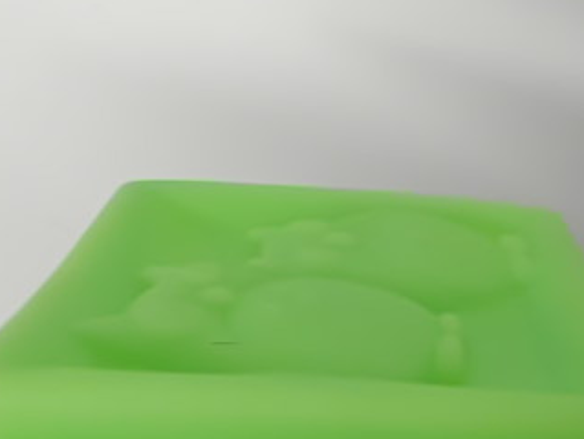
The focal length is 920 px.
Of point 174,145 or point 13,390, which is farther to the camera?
point 174,145

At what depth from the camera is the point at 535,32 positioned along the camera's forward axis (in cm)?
25.6

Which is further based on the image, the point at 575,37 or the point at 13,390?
the point at 575,37

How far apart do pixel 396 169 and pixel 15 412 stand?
206mm

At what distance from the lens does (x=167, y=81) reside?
26.7 cm

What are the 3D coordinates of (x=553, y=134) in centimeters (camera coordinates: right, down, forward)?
(7.5, -2.5, 26.3)

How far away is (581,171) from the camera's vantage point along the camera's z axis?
265mm

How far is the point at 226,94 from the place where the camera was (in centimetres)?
26.6

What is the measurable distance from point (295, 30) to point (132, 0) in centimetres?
4.6

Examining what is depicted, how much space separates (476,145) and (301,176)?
0.05m

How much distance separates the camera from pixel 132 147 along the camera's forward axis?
273mm

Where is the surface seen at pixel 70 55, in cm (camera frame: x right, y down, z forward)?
(-6.2, -4.6, 26.7)

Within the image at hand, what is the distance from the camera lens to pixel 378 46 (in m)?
0.26

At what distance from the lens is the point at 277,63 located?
10.36 inches

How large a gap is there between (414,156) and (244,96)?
0.05 metres

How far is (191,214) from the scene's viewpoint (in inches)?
3.91

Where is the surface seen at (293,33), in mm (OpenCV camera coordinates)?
(1, -52, 261)

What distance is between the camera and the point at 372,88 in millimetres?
263

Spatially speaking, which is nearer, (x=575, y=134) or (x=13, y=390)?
(x=13, y=390)

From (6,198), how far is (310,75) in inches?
3.82

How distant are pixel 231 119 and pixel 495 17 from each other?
0.263ft
